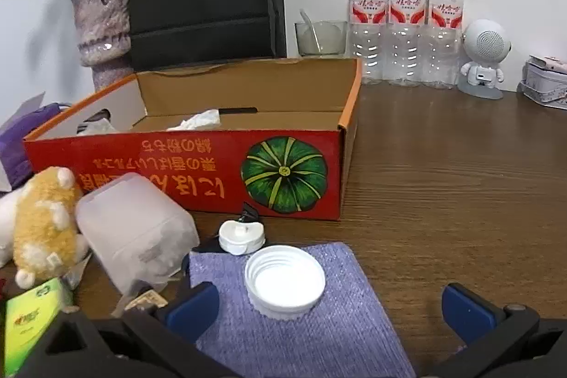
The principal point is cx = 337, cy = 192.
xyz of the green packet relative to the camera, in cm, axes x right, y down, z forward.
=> [-17.1, 6.0, 14.7]
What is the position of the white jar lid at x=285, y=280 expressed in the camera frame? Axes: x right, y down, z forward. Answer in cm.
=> [-2.3, 3.8, 16.9]
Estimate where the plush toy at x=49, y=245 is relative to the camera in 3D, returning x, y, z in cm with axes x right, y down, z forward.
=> [-18.7, 2.7, 16.9]
